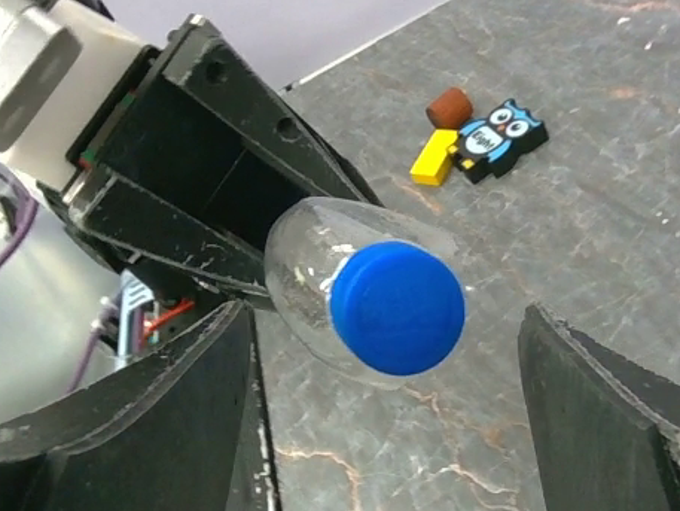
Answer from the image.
<question>Which of the yellow block at x=432, y=167 or the blue cap at x=396, y=298 could a straight wire from the camera reach using the shorter length?
A. the blue cap
B. the yellow block</question>
<answer>A. the blue cap</answer>
<question>For a time-of-flight sensor at the lens, would the blue cap at x=396, y=298 or the yellow block at x=432, y=167 return its echo earlier? Select the yellow block at x=432, y=167 or the blue cap at x=396, y=298.
A. the blue cap
B. the yellow block</question>
<answer>A. the blue cap</answer>
<question>Suppose the picture is drawn on a screen starting at its top row. Which shows up first, the yellow block at x=432, y=167 or the blue cap at x=396, y=298?
A. the yellow block
B. the blue cap</question>
<answer>A. the yellow block</answer>
